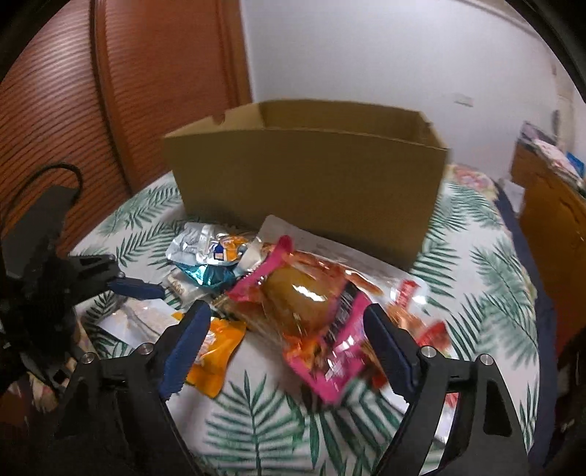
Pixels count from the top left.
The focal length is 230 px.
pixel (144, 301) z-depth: 16.8 cm.
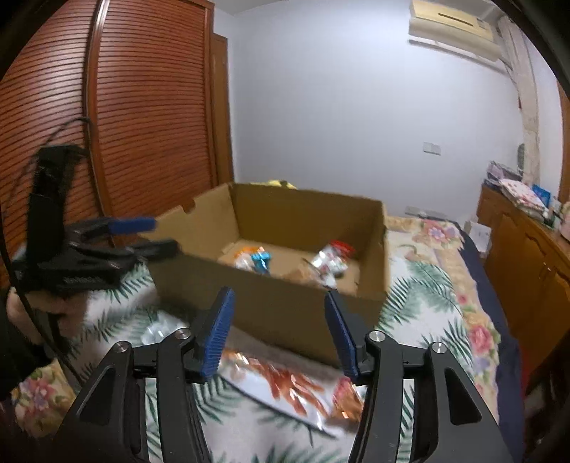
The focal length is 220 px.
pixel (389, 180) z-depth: 174.9 cm.
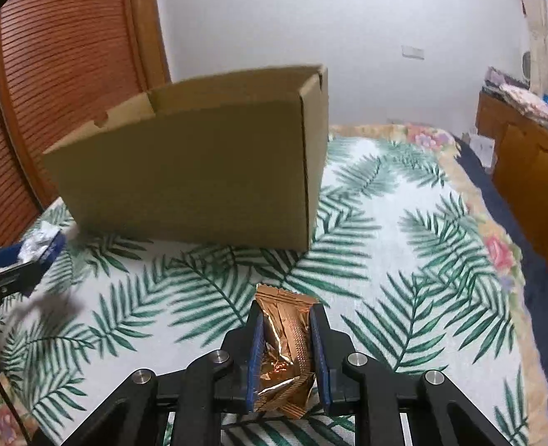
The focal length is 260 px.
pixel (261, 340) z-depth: 9.4 cm.
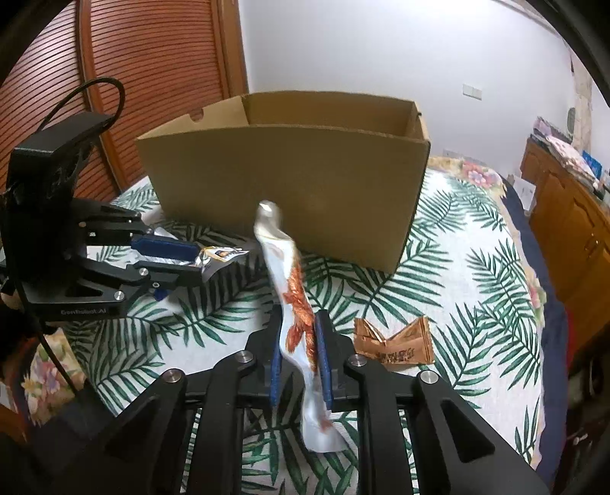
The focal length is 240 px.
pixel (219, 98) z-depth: 96.8 cm.
